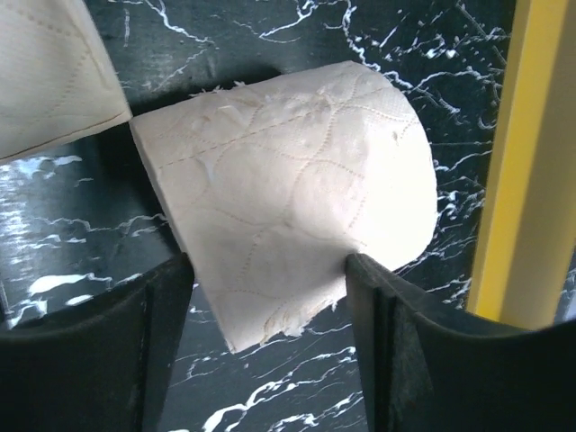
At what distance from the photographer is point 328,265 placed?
140mm

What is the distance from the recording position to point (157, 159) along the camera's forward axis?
0.405 feet

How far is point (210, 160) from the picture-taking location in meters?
0.13

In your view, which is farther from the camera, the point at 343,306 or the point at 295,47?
the point at 343,306

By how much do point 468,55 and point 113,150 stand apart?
272mm

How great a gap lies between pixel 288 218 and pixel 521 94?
0.977ft

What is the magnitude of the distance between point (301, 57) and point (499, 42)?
0.631 ft

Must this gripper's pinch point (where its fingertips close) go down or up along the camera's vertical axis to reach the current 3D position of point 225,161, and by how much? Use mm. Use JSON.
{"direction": "up", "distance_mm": 38}

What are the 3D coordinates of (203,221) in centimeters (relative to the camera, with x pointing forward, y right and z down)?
(12.3, -3.0, 0.1)

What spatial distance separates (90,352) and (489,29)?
1.126ft

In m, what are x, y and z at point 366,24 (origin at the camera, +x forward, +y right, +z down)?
(0.228, 0.051, -0.127)

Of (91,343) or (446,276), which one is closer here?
(91,343)

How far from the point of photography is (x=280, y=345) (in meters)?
0.28

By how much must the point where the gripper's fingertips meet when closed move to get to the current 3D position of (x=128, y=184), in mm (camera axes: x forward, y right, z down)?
(42, -79, -35)

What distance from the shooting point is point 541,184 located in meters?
0.38

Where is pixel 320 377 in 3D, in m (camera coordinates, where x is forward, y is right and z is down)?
(0.325, 0.030, 0.146)

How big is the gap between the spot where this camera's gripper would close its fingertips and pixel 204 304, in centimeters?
11.1

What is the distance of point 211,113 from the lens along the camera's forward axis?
0.447ft

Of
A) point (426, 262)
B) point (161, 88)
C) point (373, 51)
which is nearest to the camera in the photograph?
point (161, 88)

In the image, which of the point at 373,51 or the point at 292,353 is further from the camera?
the point at 292,353

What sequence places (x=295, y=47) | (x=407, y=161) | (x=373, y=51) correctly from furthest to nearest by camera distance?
(x=373, y=51) > (x=295, y=47) > (x=407, y=161)

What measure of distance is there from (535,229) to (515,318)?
120 millimetres

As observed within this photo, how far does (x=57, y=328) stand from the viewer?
0.07 meters

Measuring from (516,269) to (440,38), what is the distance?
0.954 feet

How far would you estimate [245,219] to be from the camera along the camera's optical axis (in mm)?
127

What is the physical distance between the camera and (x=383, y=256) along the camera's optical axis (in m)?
0.15

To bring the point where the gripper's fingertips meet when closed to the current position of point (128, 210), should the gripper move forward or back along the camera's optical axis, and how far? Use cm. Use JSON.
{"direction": "forward", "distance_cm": 4.6}
